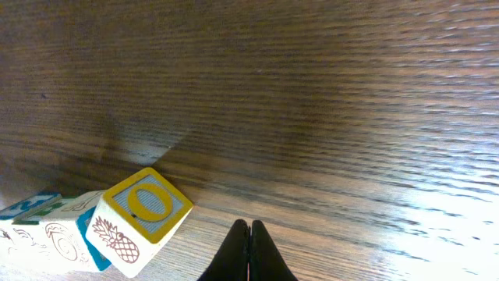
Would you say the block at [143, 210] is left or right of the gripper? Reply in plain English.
The answer is left.
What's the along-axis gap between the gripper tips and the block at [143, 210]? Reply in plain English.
The block at [143, 210] is 0.5 in ahead.
